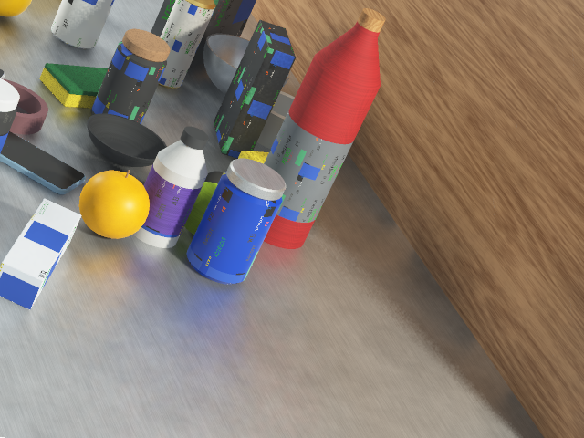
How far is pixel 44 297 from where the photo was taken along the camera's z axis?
2082mm

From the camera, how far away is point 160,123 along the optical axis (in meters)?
2.599

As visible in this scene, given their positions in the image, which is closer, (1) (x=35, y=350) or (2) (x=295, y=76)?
(1) (x=35, y=350)

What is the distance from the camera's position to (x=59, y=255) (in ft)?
6.993

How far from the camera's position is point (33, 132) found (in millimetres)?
2411

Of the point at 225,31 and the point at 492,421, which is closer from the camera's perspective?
the point at 492,421

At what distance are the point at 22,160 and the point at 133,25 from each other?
1.948ft

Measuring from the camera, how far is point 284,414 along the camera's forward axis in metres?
2.078

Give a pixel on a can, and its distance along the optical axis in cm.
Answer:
(183, 37), 267.5 cm

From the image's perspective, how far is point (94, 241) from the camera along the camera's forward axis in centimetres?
223.7

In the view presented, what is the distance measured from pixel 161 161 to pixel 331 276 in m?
0.289

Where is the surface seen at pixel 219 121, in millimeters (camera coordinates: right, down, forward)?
(-98, -131, 2649)

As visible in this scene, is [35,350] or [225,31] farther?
[225,31]

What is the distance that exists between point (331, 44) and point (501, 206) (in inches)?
11.80

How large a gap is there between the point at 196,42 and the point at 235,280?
522mm

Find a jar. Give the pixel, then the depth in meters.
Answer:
(132,76), 2.472 meters

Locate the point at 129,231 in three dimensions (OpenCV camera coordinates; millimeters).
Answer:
(-186, 14, 2234)

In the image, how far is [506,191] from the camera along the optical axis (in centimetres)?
243.1

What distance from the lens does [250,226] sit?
223.9 centimetres
